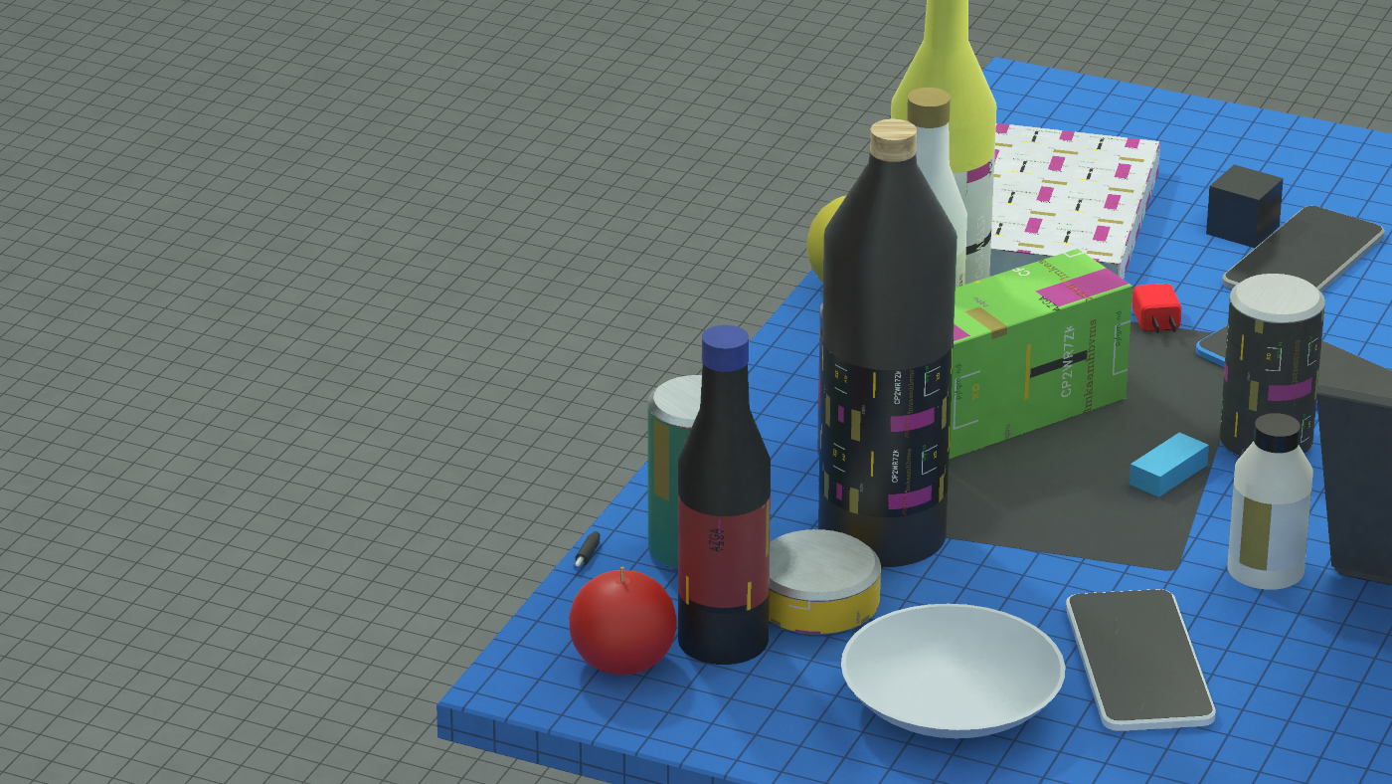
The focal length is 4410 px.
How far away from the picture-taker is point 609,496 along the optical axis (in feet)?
13.979

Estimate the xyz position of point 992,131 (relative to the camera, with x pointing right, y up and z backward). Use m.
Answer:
(0.214, 0.187, -3.174)

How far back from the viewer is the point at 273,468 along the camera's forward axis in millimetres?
4305

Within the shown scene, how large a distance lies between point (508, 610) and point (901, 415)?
1.212 meters

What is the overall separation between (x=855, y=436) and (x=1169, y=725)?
0.295 metres

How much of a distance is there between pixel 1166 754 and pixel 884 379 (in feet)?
1.038

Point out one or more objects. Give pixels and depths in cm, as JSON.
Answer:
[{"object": "bottle", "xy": [1271, 506], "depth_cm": 293.9}, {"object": "block", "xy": [1244, 206], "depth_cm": 337.1}]

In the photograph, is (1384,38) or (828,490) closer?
(828,490)

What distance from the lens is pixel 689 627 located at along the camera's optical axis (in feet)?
9.482

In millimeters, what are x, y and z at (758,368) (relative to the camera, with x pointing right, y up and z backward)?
(45, 17, -3224)

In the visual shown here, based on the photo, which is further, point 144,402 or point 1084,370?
point 144,402

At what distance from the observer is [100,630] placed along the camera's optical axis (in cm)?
406.0

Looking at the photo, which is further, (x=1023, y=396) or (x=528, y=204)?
(x=528, y=204)

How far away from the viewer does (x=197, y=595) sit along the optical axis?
161.81 inches

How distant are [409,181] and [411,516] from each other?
0.686m

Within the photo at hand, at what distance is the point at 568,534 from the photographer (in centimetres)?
420.2

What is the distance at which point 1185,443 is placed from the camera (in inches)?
122.14

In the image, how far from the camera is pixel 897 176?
287.3 centimetres
